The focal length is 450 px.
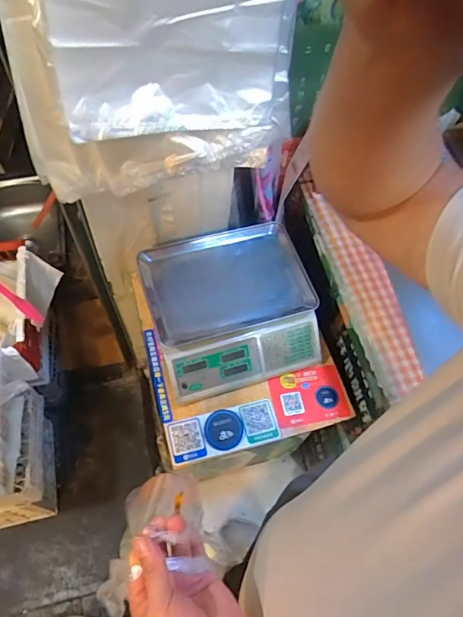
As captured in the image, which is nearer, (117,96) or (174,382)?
(117,96)

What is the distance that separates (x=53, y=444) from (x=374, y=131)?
144.6 cm

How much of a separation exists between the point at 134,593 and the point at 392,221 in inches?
15.52

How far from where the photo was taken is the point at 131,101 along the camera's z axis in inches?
21.20

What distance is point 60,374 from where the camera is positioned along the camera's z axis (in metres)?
1.52

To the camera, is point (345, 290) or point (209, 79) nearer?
point (209, 79)

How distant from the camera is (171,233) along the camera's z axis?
1040 mm

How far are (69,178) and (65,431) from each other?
100.0 cm

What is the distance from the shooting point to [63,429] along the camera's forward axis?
4.738ft

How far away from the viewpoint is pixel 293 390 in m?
0.99

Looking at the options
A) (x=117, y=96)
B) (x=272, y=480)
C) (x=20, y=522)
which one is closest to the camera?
(x=117, y=96)

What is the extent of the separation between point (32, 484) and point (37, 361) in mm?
315

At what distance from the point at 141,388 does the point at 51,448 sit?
1.104 ft

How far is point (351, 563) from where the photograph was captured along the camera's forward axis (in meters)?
0.33

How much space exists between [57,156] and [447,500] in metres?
0.64

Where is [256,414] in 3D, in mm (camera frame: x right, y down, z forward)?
(53, 224, 954)

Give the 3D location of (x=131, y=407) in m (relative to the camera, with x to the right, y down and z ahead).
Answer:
(-0.339, 0.336, 1.533)

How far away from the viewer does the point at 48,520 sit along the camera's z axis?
1377 mm

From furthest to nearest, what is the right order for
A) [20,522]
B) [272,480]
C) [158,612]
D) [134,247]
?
[272,480]
[20,522]
[134,247]
[158,612]

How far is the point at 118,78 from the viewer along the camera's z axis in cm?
51.9

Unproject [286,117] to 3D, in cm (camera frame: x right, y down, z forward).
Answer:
(8.4, -29.4, 69.8)

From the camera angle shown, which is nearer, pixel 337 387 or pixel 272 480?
pixel 337 387

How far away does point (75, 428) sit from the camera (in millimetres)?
1458
